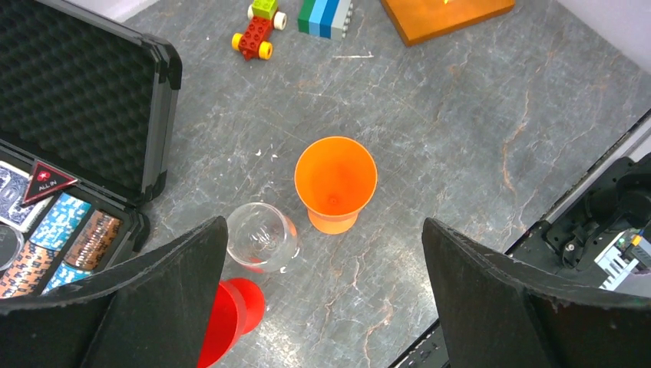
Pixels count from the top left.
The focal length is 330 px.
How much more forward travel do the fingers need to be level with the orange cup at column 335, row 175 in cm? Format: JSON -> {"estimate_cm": 18.5}
